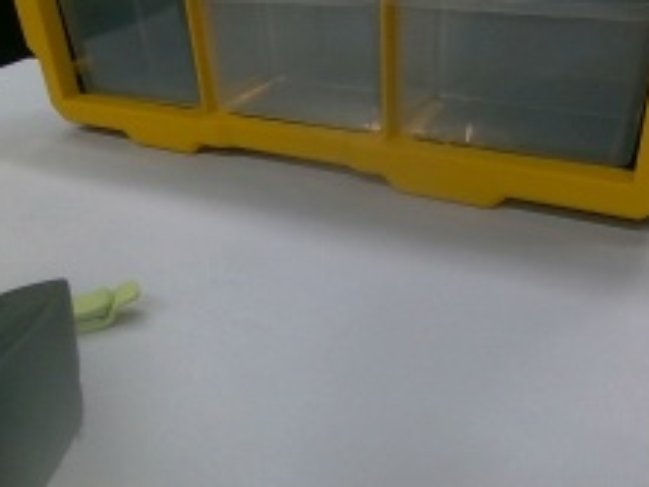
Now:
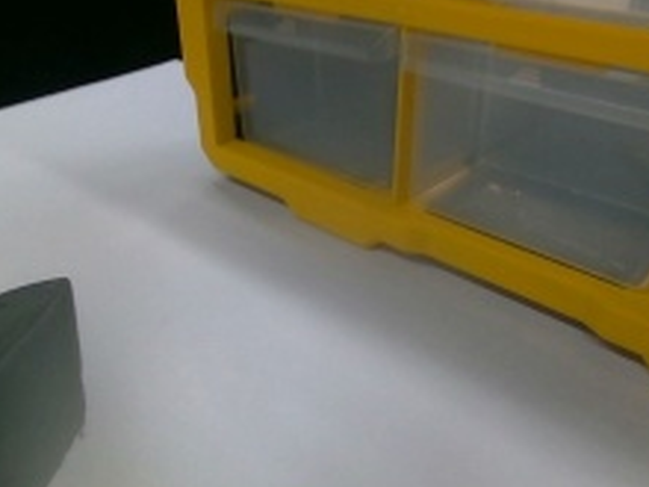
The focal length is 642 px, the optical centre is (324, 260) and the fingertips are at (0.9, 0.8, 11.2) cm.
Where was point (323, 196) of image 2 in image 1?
[153, 119]
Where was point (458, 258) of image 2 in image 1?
[257, 141]
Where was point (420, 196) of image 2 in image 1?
[227, 103]
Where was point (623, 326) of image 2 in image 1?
[369, 157]
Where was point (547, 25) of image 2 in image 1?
out of view
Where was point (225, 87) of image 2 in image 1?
[62, 48]
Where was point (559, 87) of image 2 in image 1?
out of view
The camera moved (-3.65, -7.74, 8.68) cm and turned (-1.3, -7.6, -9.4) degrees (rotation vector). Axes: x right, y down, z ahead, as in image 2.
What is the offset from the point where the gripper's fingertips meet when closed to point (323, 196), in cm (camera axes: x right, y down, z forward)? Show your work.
Same point in image 1: (153, 119)
Lens distortion: small
Without the rotation = (153, 119) rotated by (1.3, 7.6, 9.4) degrees = (266, 88)
Parallax in y = 88 − 196 = -108 px
Pixels from centre = 88 − 260 = -172 px
Depth = (focal length × move down − pixels from centre × move ahead) ÷ parallax = (642 × (-7.74) − (-172) × 8.68) ÷ (-108) = (-4969.08 − (-1492.96)) ÷ (-108) = -3476.12 ÷ (-108) = 32.2 cm
Right of the camera = (x − centre x) × depth ÷ focal length = (323 − 324) × 32.2 ÷ 642 = -0.1 cm
Down from the camera = (y − centre y) × depth ÷ focal length = (196 − 260) × 32.2 ÷ 642 = -3.2 cm
Offset = (right, down, depth) − fingertips = (-0.1, -3.2, 32.2) − (0.9, 0.8, 11.2) = (-1.0, -4.0, 21.0) cm
Between the fingers? no
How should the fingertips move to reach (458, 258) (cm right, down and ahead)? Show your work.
Same point in image 1: (257, 141)
Lens distortion: small
Without the rotation = (257, 141) rotated by (1.3, 7.6, 9.4) degrees = (363, 124)
Parallax in y = 124 − 258 = -134 px
Pixels from centre = 124 − 260 = -136 px
Depth = (focal length × move down − pixels from centre × move ahead) ÷ parallax = (642 × (-7.74) − (-136) × 8.68) ÷ (-134) = (-4969.08 − (-1180.48)) ÷ (-134) = -3788.6 ÷ (-134) = 28.3 cm
Right of the camera = (x − centre x) × depth ÷ focal length = (458 − 324) × 28.3 ÷ 642 = 5.9 cm
Down from the camera = (y − centre y) × depth ÷ focal length = (258 − 260) × 28.3 ÷ 642 = -0.1 cm
Offset = (right, down, depth) − fingertips = (5.9, -0.1, 28.3) − (0.9, 0.8, 11.2) = (5.0, -0.9, 17.1) cm
Between the fingers? no
